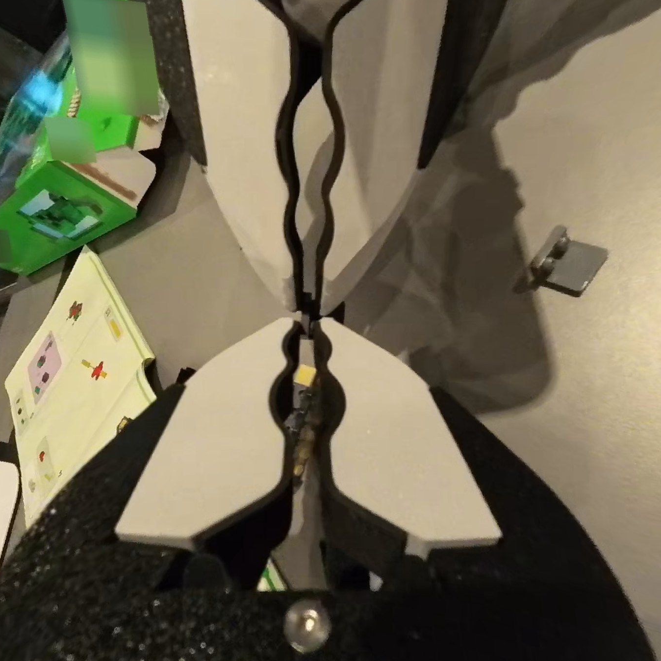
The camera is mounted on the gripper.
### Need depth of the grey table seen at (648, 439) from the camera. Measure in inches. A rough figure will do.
5 inches

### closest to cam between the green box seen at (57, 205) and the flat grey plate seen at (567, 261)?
the flat grey plate

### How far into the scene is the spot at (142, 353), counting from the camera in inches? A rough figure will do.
11 inches

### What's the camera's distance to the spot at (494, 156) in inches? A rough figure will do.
7 inches

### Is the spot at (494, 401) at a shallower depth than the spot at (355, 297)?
yes

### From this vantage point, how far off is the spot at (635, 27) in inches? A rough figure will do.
6 inches

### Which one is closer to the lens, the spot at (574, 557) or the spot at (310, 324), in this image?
the spot at (574, 557)

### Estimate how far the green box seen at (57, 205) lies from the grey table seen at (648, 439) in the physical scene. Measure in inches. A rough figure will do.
16 inches

